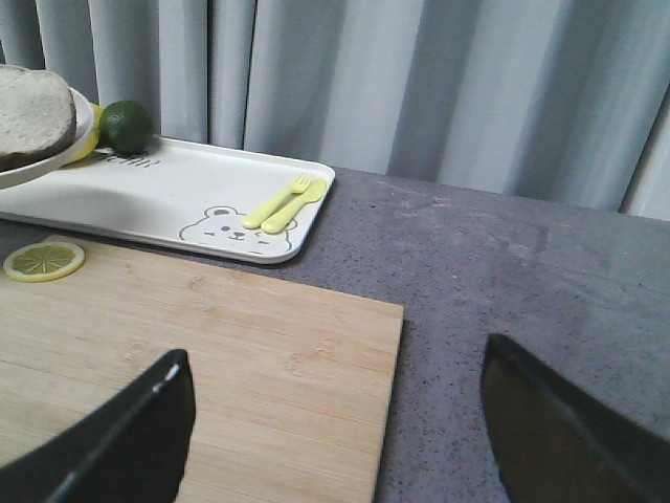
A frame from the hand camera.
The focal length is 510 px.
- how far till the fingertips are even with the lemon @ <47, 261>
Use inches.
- 11.5 inches
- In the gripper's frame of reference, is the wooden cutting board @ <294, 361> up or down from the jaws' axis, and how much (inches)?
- 5.3 inches down
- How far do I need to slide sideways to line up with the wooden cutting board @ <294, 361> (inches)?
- 1.2 inches to the left
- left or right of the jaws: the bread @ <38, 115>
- left
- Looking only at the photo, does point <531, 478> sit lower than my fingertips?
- yep
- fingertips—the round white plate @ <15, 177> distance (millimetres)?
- 370 millimetres
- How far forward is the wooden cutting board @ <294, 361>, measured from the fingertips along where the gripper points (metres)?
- 0.207 metres
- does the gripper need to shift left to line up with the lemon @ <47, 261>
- yep
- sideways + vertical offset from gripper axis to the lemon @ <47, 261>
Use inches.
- 9.4 inches to the left and 3.8 inches down
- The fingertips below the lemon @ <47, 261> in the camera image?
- yep
